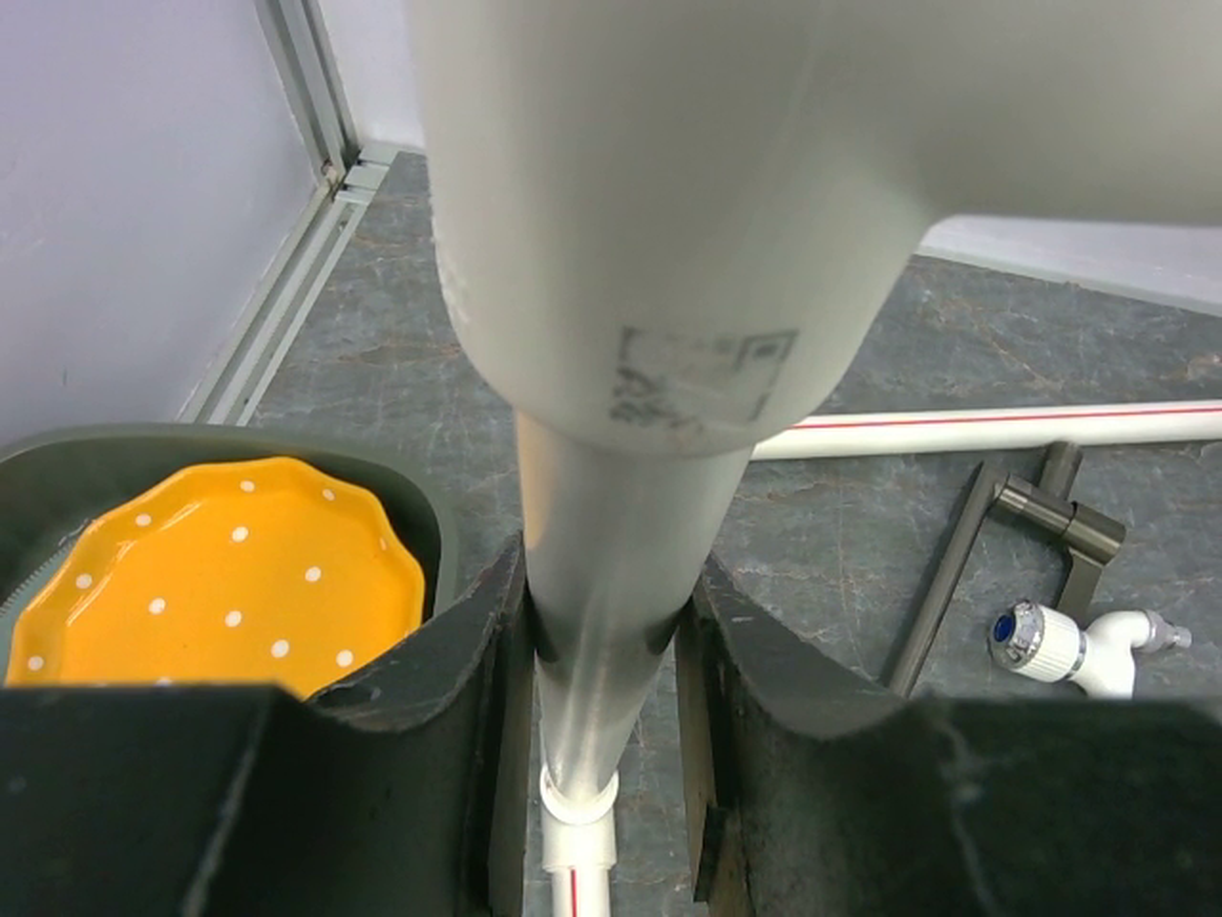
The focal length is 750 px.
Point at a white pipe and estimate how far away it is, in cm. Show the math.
Pixel: (579, 830)
Edge pixels: (543, 840), (613, 840)
Size in pixels = 613 - 543 = 70 px
Real size ≈ 3.0 cm
Distance = focal length * real size / size in pixels = 750 * 3.0 / 70 = 32.1 cm
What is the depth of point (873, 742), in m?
0.041
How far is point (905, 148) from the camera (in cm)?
4.7
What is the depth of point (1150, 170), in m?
0.045
